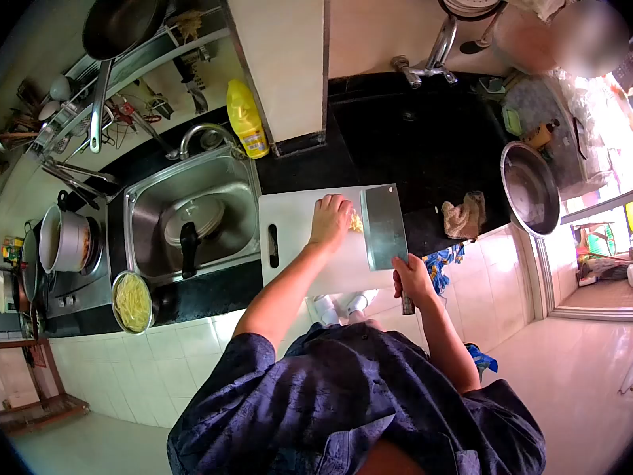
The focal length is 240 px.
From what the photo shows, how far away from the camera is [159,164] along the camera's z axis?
79.6 cm

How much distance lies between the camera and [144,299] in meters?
0.540

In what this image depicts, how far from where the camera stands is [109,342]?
1178 millimetres

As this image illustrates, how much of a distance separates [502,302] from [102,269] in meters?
2.100

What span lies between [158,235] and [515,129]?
146.6 centimetres

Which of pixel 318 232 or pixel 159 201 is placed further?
pixel 159 201

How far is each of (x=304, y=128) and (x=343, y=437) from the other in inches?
23.46

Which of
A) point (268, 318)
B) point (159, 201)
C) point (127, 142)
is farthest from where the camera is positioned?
point (159, 201)

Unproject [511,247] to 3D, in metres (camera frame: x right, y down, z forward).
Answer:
(1.332, 0.070, 1.265)

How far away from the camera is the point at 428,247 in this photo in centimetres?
62.5

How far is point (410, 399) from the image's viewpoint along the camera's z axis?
0.234 m

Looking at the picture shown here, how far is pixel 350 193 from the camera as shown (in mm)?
583

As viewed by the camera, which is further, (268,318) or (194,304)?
(194,304)

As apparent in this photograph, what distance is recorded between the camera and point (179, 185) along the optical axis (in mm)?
778

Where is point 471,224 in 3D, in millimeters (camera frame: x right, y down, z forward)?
(450, -39, 604)

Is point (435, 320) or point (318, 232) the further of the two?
point (318, 232)

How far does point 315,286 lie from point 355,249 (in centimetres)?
13.6

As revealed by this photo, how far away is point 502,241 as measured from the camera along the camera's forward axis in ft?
4.188

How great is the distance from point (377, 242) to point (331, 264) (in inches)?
5.15

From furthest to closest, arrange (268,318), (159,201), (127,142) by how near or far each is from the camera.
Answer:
(159,201), (127,142), (268,318)

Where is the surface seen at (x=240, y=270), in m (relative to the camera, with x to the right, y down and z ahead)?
(-0.201, 0.088, 0.614)

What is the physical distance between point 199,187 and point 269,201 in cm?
40.1

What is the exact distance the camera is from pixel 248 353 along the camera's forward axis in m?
0.293
